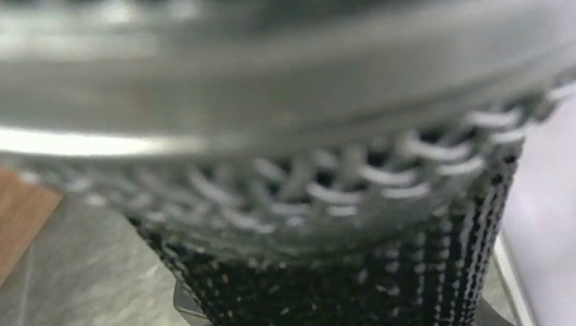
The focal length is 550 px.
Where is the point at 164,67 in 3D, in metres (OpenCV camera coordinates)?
(-0.009, -0.007, 0.043)

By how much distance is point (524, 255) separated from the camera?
509mm

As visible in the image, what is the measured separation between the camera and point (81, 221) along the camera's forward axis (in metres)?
0.499

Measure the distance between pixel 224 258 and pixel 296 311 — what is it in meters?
0.013

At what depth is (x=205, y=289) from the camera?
0.233 feet

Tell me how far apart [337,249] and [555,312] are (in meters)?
0.499

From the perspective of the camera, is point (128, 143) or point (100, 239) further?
point (100, 239)

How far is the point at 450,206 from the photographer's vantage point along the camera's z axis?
0.058 meters

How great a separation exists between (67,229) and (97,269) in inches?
1.71

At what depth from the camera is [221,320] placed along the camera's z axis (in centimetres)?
7.6

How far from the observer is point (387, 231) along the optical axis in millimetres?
59

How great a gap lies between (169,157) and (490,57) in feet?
0.090

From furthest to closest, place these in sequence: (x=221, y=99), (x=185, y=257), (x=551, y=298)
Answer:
(x=551, y=298) > (x=185, y=257) > (x=221, y=99)

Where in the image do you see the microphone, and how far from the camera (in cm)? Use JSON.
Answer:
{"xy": [350, 288], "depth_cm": 6.5}

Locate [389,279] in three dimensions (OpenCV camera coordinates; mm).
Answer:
(12, 14, 64)

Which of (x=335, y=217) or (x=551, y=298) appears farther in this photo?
(x=551, y=298)

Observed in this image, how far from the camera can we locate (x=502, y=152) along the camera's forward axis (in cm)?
5.3

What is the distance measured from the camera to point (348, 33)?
4.1 cm
